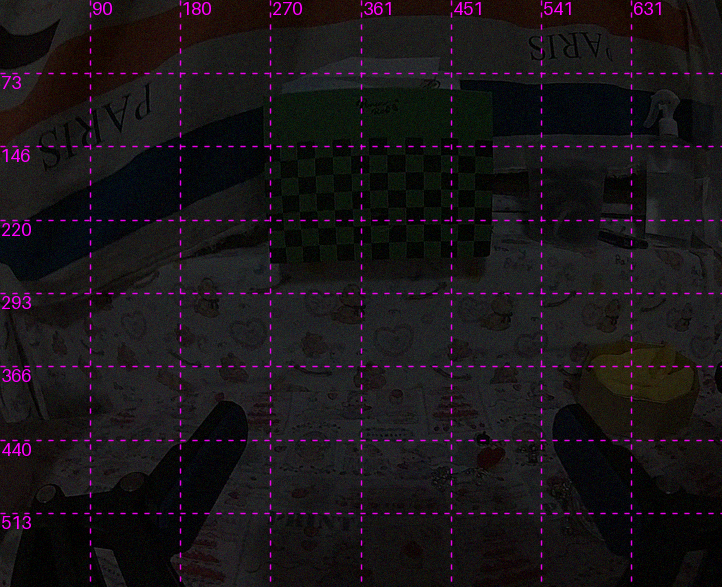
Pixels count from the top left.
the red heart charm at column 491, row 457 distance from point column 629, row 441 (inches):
4.9
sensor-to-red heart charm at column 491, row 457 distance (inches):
9.5
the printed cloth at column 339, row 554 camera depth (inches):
6.5
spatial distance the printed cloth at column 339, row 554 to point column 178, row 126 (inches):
13.1
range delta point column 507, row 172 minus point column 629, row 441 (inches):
6.0
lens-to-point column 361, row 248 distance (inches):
10.7
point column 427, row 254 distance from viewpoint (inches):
10.7
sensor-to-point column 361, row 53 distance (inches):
12.6
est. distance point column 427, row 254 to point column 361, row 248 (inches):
2.0
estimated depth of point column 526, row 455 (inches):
9.2
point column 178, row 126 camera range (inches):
10.1
